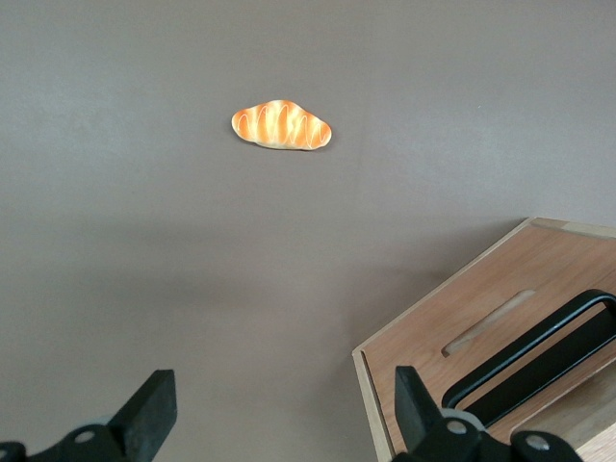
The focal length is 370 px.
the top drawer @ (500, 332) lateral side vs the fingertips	right
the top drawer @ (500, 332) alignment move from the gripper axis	right by 20.6 cm / down by 7.9 cm
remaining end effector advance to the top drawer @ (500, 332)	20.1 cm
